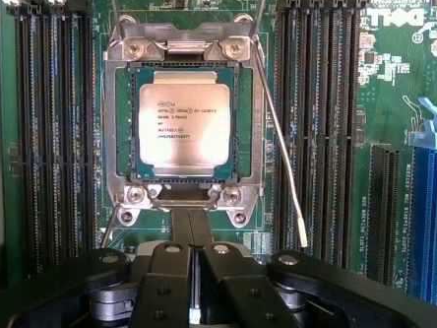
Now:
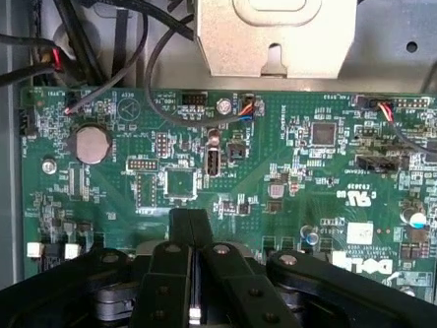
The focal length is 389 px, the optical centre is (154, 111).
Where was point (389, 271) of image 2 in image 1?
[420, 22]
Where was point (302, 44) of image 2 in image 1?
out of view
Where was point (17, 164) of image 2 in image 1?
out of view
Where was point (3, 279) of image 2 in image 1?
out of view
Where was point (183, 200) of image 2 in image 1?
out of view
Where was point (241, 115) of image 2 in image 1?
out of view
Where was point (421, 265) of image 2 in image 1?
out of view
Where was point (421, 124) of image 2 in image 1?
out of view
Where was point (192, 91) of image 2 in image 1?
out of view
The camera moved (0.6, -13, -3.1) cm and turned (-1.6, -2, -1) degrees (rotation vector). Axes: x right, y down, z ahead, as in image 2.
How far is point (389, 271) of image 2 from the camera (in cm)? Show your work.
Match in image 1: (420, 22)
Lens distortion: small
With the camera's turn undone = (420, 22) rotated by (1.6, 2, 1) degrees = (444, 13)
Shift in y = 13 - 271 = -258 px
Pixels from centre = 13 - 111 = -98 px
Depth = (focal length × move down - pixels from centre × move ahead) / shift = (389 × (-13) - (-98) × (-3.1)) / (-258) = (-5057 - 303.8) / (-258) = -5360.8 / (-258) = 20.8 cm
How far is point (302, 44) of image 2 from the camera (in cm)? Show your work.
Match in image 1: out of view, so can't triangulate
Depth ≈ 11.7 cm
